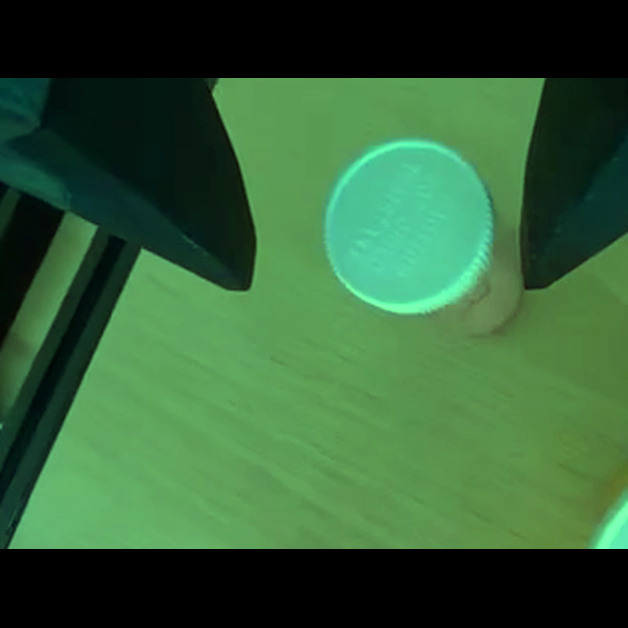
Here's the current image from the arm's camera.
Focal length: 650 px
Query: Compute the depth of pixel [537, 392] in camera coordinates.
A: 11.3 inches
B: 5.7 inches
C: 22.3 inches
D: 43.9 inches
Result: B
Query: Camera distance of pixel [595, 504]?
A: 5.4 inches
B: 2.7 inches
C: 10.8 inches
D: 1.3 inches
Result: A
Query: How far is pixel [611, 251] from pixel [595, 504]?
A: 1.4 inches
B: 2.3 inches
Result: B
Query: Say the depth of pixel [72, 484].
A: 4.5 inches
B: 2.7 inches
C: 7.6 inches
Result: C
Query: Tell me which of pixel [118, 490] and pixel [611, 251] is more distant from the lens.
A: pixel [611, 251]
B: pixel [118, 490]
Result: B
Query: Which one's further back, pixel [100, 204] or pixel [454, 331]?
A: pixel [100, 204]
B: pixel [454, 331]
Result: B
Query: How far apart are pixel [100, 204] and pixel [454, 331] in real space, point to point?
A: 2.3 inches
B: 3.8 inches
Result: B
